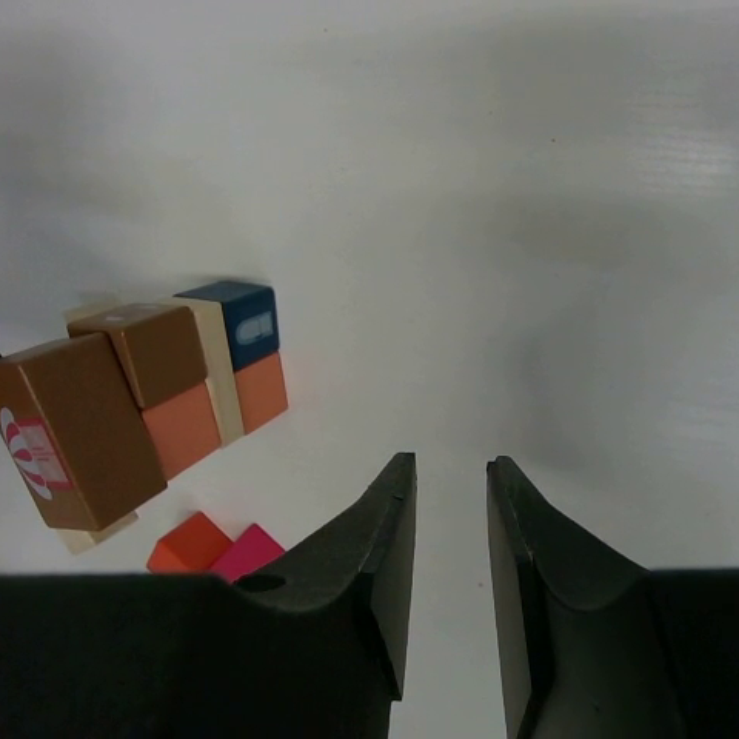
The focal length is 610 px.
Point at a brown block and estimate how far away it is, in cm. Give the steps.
Position in the image: (59, 401)
Opposite edges: (35, 348), (110, 522)
Size in pixels = √((110 − 35)² + (522 − 348)²) = 189 px
Actual size ≈ 6.1 cm
Distance = focal length × actual size / size in pixels = 610 × 6.1 / 189 = 19.7 cm
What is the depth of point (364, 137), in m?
0.220
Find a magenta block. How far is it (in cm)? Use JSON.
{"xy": [254, 550], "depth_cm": 32.0}
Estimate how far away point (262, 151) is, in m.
0.239
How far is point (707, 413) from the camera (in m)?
0.204
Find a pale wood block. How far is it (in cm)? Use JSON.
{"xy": [207, 311], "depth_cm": 23.0}
